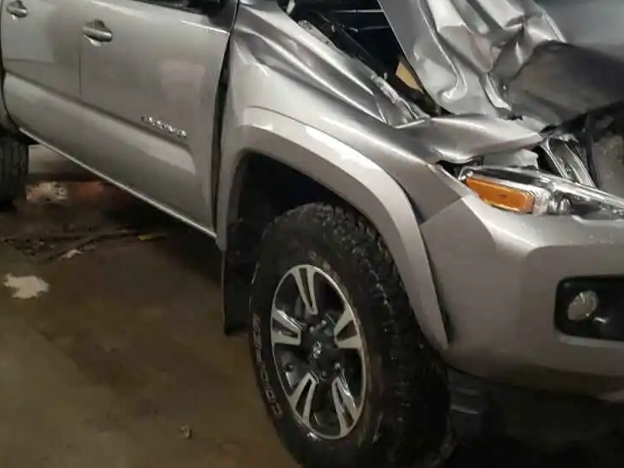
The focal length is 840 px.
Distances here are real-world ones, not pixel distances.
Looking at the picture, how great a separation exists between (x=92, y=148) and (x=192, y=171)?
86 centimetres

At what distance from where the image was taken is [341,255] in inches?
85.9

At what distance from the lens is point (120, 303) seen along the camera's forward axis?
3709 mm

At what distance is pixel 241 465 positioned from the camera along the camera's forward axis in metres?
2.59

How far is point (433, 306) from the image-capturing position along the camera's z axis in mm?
1965

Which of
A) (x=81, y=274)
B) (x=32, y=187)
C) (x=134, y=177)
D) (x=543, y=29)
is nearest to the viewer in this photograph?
(x=543, y=29)

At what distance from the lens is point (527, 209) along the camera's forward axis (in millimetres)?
1875

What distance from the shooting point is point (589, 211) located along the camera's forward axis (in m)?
1.92

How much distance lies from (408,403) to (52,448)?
3.92 ft

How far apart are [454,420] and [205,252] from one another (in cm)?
250

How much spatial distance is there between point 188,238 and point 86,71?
1304mm

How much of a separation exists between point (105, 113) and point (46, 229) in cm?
142

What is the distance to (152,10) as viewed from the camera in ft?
9.98

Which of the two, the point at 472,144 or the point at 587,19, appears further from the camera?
the point at 587,19

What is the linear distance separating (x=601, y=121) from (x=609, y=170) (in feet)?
0.47

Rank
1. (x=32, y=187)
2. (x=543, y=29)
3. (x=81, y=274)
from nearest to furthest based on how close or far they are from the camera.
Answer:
(x=543, y=29) → (x=81, y=274) → (x=32, y=187)

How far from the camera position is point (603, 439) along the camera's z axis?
276cm

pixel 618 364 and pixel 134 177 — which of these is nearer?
pixel 618 364

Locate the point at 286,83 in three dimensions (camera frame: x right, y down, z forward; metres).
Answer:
(-0.07, -0.43, 2.38)

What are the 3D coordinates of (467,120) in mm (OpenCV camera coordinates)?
(384, -281, 2045)

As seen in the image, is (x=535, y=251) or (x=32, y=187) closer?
(x=535, y=251)

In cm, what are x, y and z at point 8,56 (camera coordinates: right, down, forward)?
(-146, -86, 411)

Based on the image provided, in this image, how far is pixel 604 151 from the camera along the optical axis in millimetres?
2379
